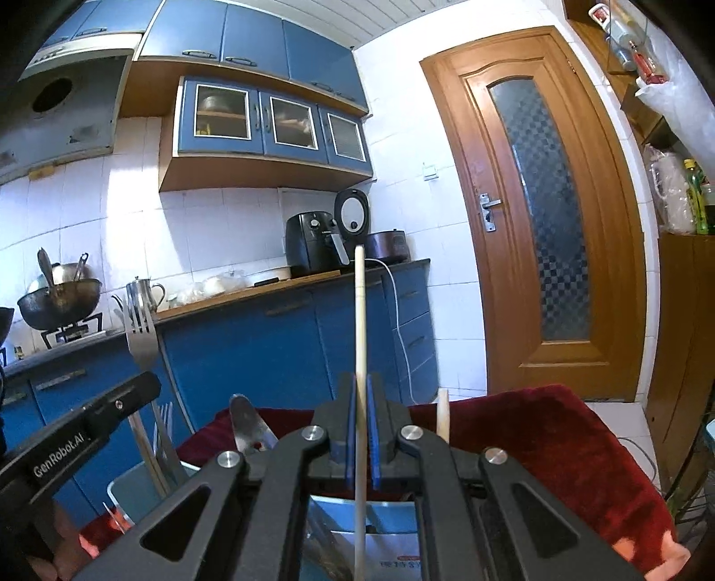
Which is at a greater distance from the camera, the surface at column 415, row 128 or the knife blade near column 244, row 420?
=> The surface at column 415, row 128.
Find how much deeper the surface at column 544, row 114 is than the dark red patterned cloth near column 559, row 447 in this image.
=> Approx. 589 millimeters.
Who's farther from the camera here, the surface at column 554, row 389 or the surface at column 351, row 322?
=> The surface at column 351, row 322.
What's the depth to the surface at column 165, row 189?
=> Approx. 854 millimeters.
